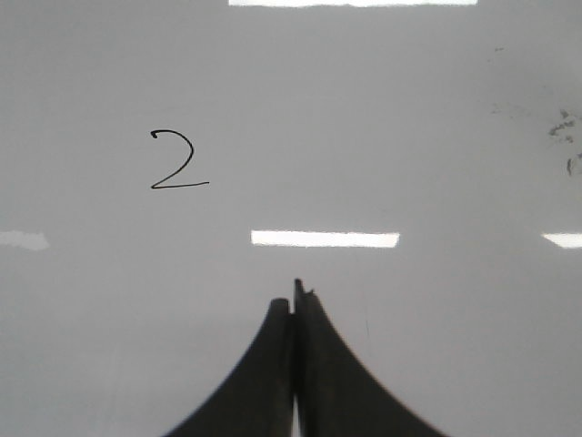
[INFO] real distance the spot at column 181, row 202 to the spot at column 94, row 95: 12.3 cm.
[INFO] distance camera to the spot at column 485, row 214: 37.8 cm.
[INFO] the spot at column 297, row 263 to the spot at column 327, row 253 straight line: 2.6 cm.
